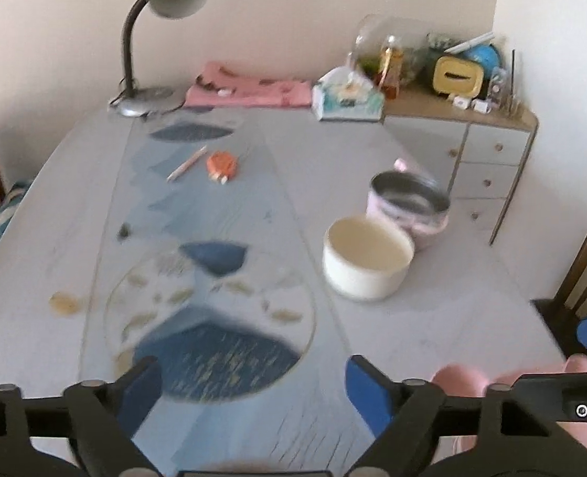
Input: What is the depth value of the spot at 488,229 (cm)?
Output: about 134.6 cm
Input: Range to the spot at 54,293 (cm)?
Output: about 43.1 cm
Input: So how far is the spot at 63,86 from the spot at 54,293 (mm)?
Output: about 899 mm
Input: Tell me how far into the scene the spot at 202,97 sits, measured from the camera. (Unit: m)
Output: about 0.974 m
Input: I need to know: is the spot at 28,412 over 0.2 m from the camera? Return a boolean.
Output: false
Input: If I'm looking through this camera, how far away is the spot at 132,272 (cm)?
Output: about 47.4 cm
